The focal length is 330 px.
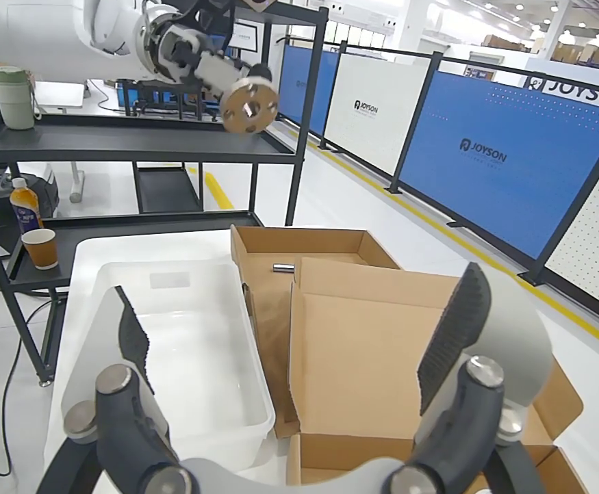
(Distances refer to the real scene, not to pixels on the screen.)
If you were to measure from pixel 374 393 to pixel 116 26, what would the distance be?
0.510 m

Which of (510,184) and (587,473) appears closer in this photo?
(587,473)

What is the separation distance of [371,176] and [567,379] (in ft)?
9.830

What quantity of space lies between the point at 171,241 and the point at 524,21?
669.0 centimetres

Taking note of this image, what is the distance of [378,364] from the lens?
0.395 metres

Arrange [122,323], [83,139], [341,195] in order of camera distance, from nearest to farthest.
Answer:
[122,323] → [83,139] → [341,195]

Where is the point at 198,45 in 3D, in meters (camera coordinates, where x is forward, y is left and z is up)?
(0.324, 0.103, 0.200)

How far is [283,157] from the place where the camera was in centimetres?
93.5

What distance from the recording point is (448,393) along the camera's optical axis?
0.241 feet

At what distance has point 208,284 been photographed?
542mm

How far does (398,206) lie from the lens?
2.643 metres

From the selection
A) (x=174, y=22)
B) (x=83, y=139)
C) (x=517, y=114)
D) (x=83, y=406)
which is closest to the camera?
(x=83, y=406)

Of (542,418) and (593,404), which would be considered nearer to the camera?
(542,418)

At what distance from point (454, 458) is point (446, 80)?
2.880 m

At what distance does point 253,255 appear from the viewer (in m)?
0.714

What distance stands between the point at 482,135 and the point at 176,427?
249.1 cm

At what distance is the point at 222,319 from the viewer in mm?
517

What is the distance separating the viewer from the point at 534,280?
1.939 m

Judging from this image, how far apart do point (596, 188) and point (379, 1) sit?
4816mm

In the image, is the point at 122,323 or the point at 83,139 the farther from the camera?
the point at 83,139

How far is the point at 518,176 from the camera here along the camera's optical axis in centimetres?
201.6

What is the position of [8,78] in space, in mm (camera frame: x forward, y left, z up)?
(807, 749, 431)

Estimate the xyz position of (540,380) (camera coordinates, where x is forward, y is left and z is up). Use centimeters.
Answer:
(7.4, -5.6, -3.2)
